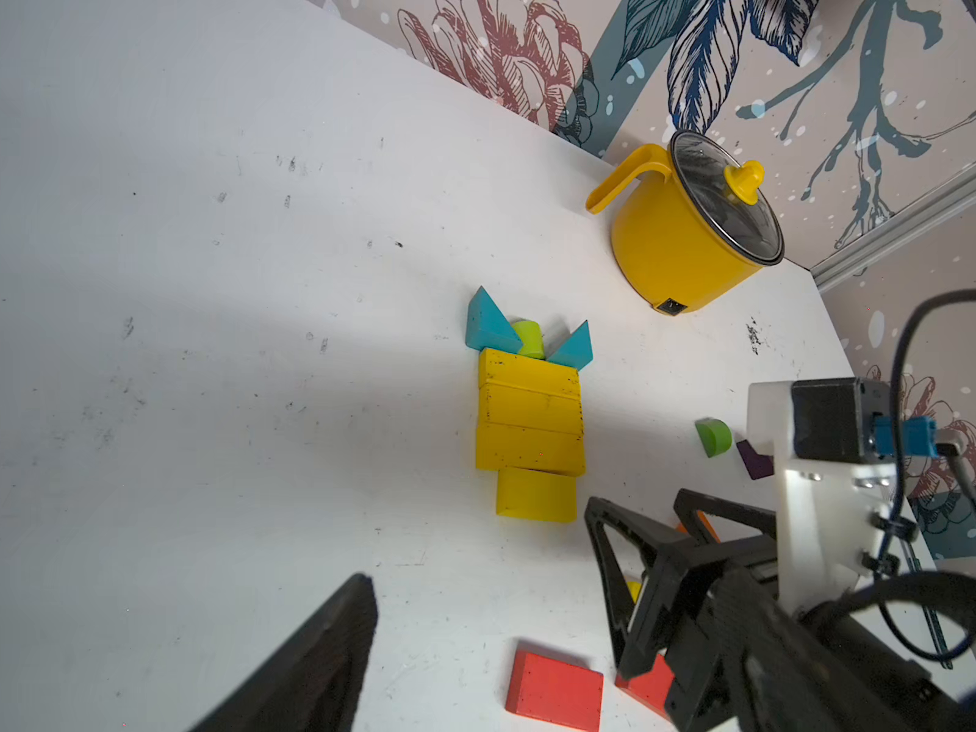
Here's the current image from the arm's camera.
Operator: To end up at the yellow rectangular block at x=509, y=446, should the yellow pot at x=696, y=230 be nudged left or right?
Robot: left
Operator: The yellow pot at x=696, y=230 doesn't move. Which way, right or left, does the teal triangle at x=488, y=329 need to travel in the image to reach it?
Robot: right
Operator: Looking at the picture, is the yellow rectangular block at x=509, y=446 down or up from the teal triangle at x=488, y=329? Just say which.
Robot: down
